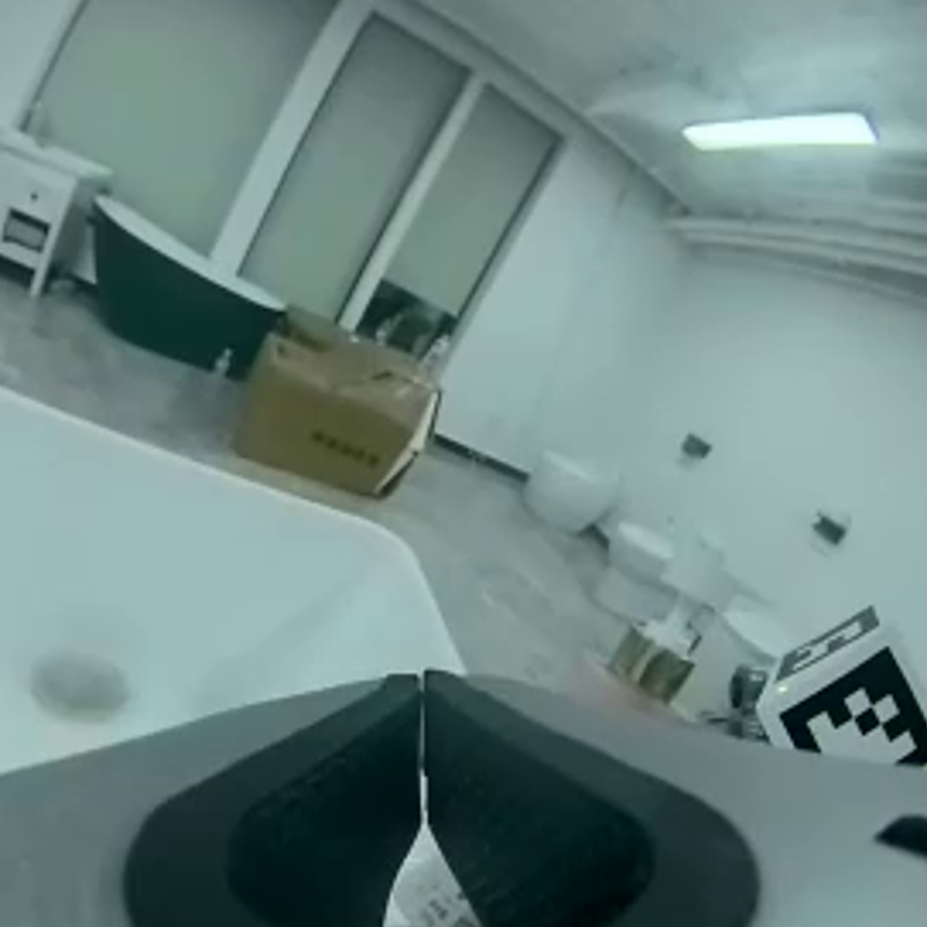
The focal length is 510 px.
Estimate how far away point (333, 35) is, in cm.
311.2
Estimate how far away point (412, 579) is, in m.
0.978
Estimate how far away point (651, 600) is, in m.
2.825
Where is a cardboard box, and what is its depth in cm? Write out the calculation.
Pixel: (336, 412)
Edges: (250, 377), (429, 436)
Size in pixels = √((429 - 250)² + (436 - 377)²) = 188 px
True size ≈ 88.1 cm
Distance from the camera = focal length · true size / size in pixels = 510 · 88.1 / 188 = 239.0 cm
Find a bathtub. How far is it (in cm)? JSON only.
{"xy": [1, 583], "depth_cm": 79.3}
